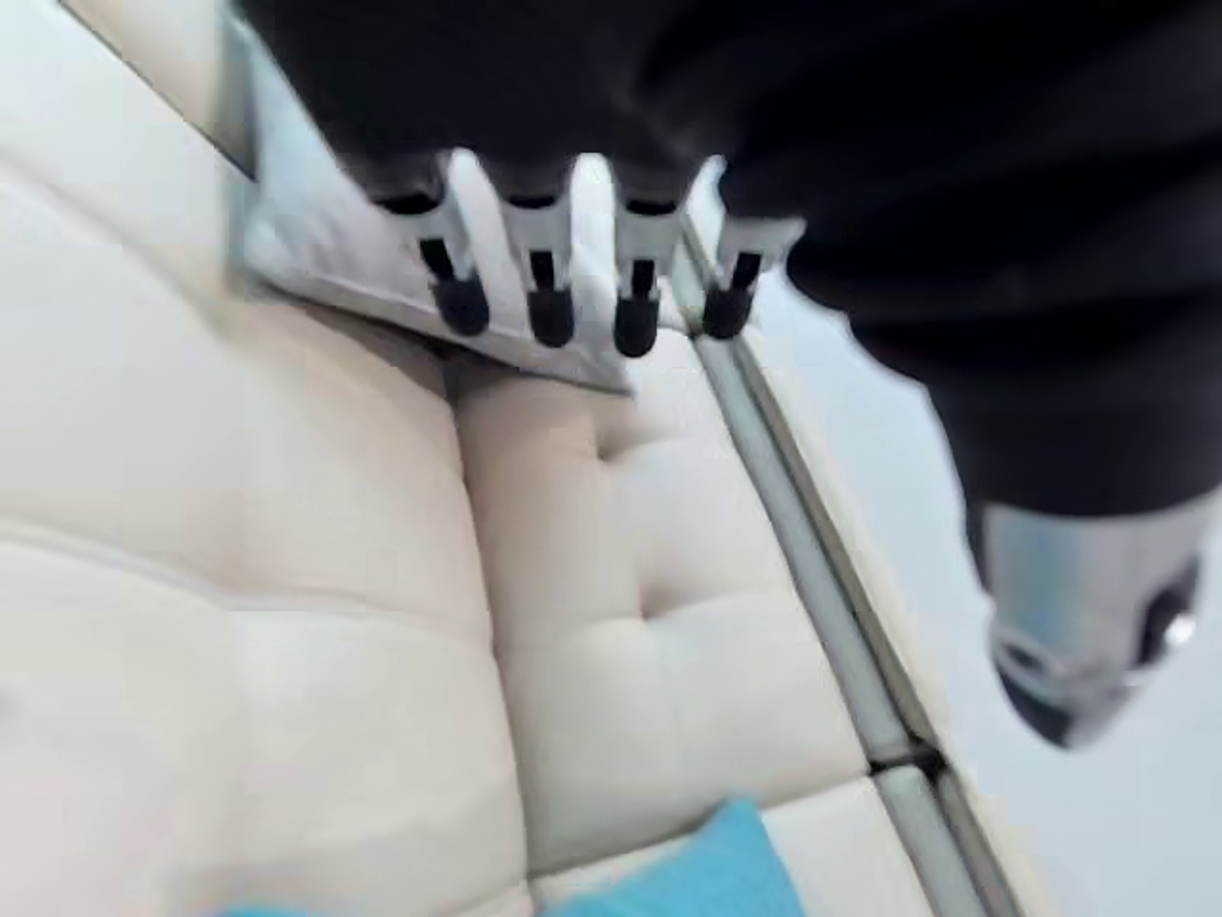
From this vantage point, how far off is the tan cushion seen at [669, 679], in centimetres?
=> That's 55.4 centimetres.
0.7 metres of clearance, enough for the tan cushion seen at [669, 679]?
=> Yes
